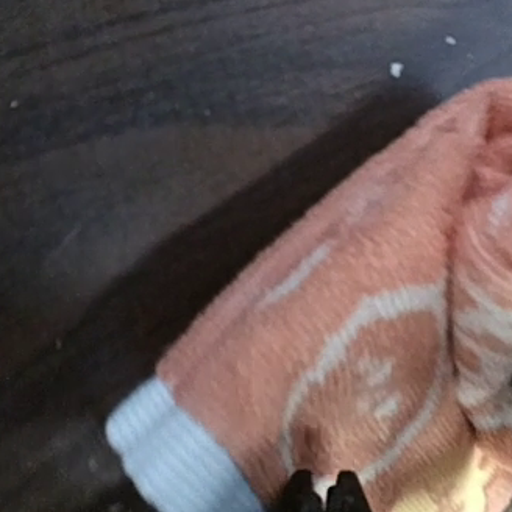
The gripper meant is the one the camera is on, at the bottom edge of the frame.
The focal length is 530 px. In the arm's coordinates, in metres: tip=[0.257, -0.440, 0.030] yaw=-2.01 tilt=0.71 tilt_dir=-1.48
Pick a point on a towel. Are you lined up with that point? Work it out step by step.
Towel: at (364, 350)
Spot straight below the gripper: (271, 454)
Gap right in the picture ≈ 0.004 m
Gap up in the picture ≈ 0.032 m
Picture right, in the arm's axes = (cos(yaw), sin(yaw)) = (cos(-2.01), sin(-2.01)) = (-0.425, -0.905)
Picture up, in the arm's axes = (-sin(yaw), cos(yaw)) = (0.905, -0.425)
Move = gap right × picture right + gap up × picture up = 0.004 × (-0.425, -0.905) + 0.032 × (0.905, -0.425) = (0.027, -0.017) m
Target = tip + move = (0.257, -0.440) + (0.027, -0.017) = (0.284, -0.457) m
Length of the move = √(0.027² + (-0.017)²) = 0.032 m
Lined up (within 0.02 m)? 0.032 ≥ 0.02, so no
